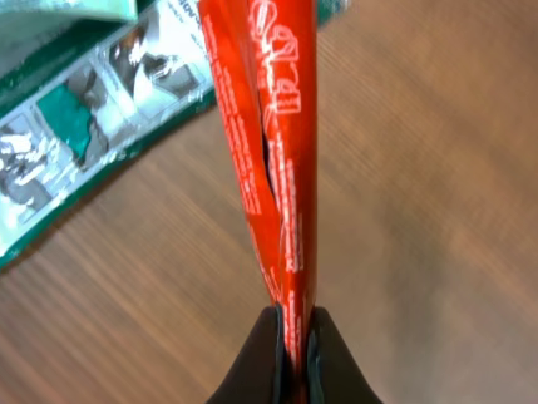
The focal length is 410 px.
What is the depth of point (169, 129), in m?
0.236
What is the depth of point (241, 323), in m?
0.235
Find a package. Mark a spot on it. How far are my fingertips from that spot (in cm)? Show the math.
Where the fingertips would meet: pixel (294, 326), depth ≈ 9.5 cm
Package: pixel (114, 83), depth ≈ 22.4 cm
Ahead = object depth - fingertip depth = 22.4 - 9.5 = 12.9 cm
Right of the fingertips ≈ -10.0 cm
Down from the fingertips ≈ -8.7 cm
Distance = √(ahead² + right² + down²) = √(12.9² + (-10.0)² + (-8.7)²) = 18.5 cm
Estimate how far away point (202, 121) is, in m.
0.235
